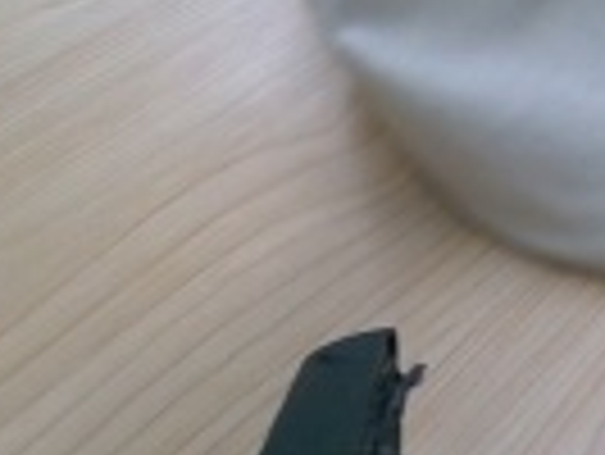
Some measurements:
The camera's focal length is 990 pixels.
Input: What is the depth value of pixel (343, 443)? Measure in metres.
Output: about 0.081 metres
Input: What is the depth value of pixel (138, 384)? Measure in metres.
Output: about 0.223 metres
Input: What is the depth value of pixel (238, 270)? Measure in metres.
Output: about 0.240 metres
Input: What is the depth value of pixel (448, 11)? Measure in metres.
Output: about 0.214 metres
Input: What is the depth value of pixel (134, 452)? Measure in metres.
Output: about 0.211 metres
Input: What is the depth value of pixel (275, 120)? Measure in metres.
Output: about 0.273 metres
